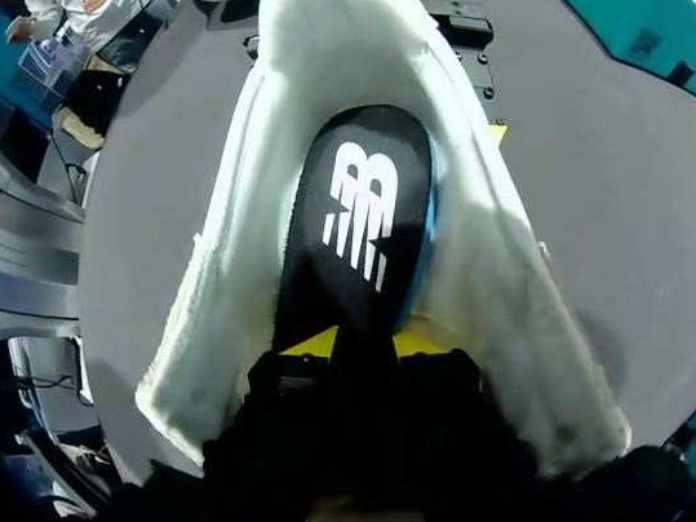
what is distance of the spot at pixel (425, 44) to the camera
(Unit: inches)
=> approx. 2.1 in
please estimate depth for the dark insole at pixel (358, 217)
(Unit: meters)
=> approx. 0.106 m
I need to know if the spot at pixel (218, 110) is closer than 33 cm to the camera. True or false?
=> true
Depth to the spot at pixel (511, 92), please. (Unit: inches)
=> approx. 5.4 in
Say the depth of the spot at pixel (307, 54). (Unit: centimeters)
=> approx. 6.9 cm
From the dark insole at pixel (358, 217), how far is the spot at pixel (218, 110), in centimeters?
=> approx. 17.0 cm
